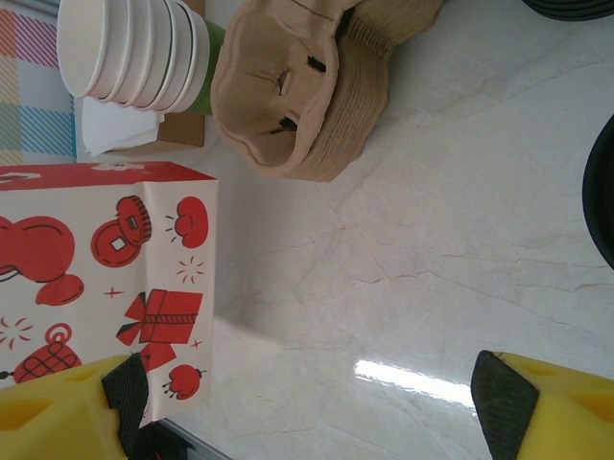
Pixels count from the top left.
How much more forward travel do the fingers need to be level with the brown pulp cup carrier @ (299, 91), in centimeters? -> about 22.5 cm
what sideways move puts the gripper in line with the brown pulp cup carrier @ (299, 91), in centimeters? -> left 0.5 cm
Measure how far the brown pulp cup carrier @ (299, 91) sits above or below the gripper's centerline in the wrist view. Give it in centimeters. -> up 4.3 cm
